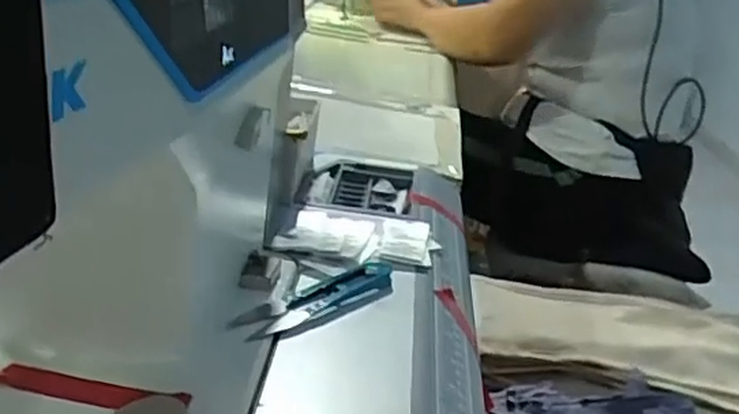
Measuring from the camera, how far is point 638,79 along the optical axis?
1277 mm

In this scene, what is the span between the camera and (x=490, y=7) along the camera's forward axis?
1249mm

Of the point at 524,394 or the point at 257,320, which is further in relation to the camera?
the point at 524,394

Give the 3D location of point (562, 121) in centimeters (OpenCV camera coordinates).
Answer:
(33.2, -14.7, 132.4)

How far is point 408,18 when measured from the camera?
1.309 meters

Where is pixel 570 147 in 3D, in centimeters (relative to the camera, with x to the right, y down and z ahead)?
(34.3, -10.1, 131.1)

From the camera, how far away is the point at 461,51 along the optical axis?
134.8cm

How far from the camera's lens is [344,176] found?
0.664 metres

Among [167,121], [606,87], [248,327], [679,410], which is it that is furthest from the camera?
[606,87]

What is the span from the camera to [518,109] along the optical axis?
1.391 m

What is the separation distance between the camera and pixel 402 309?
0.473 metres

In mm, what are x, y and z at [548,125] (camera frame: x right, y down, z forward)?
(308, -139, 1322)

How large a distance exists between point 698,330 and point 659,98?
1.442ft

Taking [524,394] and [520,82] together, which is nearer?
[524,394]

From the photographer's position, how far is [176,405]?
348 mm

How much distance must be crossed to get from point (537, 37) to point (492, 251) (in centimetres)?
38.6

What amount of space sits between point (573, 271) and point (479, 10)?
499 mm

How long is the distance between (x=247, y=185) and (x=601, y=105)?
0.916 m

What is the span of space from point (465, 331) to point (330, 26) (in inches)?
39.57

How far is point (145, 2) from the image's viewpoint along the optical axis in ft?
0.795

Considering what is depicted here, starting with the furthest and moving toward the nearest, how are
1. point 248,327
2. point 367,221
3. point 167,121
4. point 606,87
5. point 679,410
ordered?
point 606,87 > point 679,410 > point 367,221 > point 248,327 > point 167,121

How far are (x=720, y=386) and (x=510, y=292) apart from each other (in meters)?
0.297

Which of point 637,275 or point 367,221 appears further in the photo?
point 637,275
